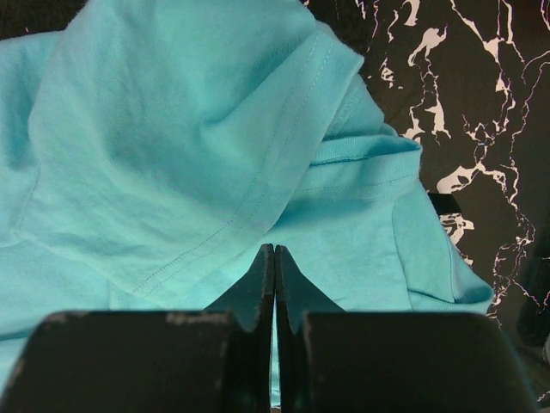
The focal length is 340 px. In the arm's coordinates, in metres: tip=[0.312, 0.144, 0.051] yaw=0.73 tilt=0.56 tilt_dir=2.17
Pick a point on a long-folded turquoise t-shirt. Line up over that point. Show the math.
Long-folded turquoise t-shirt: at (180, 135)
Where the gripper would land: (270, 232)
Error right in the picture ~ -0.040 m
Error up in the picture ~ 0.049 m
Picture right, in the arm's axes = (cos(yaw), sin(yaw)) = (cos(0.73), sin(0.73)) = (0.745, 0.667)
Picture up, in the arm's axes = (-sin(yaw), cos(yaw)) = (-0.667, 0.745)
Move = error right * picture right + error up * picture up = -0.040 * (0.745, 0.667) + 0.049 * (-0.667, 0.745) = (-0.062, 0.010) m
Target = tip + move = (0.312, 0.144) + (-0.062, 0.010) = (0.250, 0.154) m
Length of the move = sqrt((-0.062)**2 + 0.010**2) = 0.063 m
Lined up before moving (within 0.02 m)? 0.063 >= 0.02, so no
